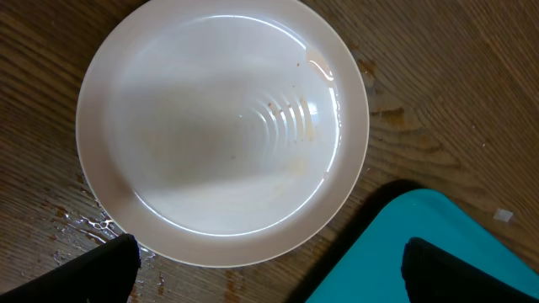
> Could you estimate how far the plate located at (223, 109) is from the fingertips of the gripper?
It's 0.120 meters.
